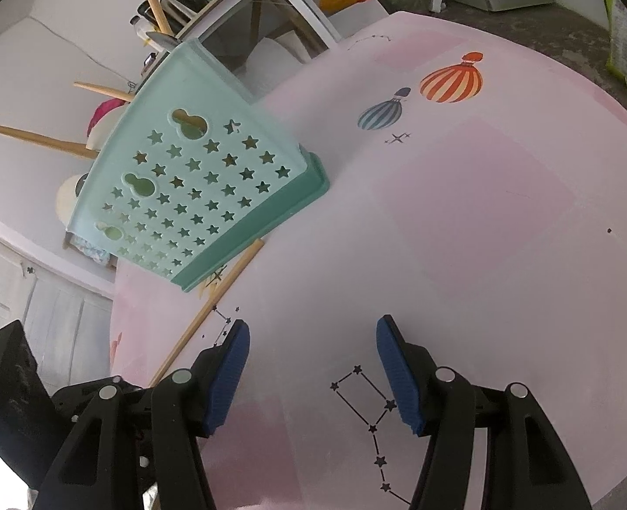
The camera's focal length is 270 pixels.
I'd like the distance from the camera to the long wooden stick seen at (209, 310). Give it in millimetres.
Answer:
218 mm.
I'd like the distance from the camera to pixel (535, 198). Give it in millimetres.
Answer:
102 mm.
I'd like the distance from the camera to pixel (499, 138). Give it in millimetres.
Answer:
127 mm.
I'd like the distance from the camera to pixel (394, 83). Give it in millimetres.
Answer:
210 mm.
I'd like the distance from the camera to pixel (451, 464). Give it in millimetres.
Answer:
41 mm.
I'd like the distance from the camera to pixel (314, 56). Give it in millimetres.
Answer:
1116 mm.
